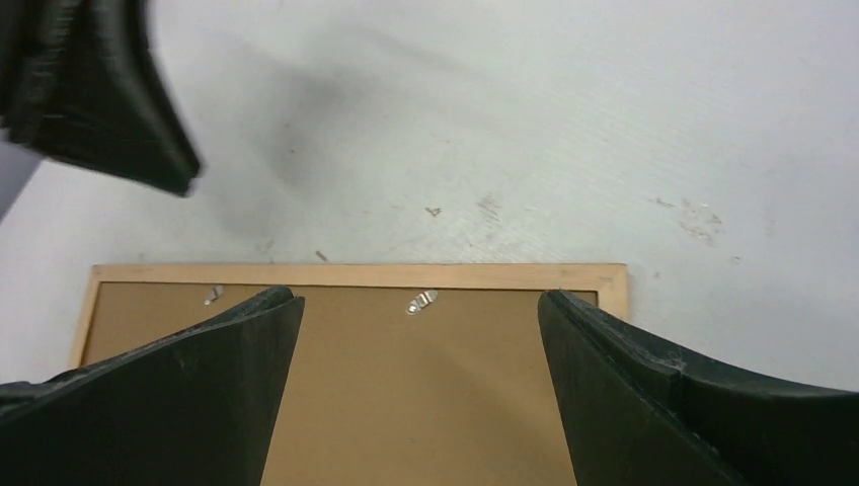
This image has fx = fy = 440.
how far is the hand from the plain brown fibreboard backing sheet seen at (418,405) at the finger tips

0.142 metres

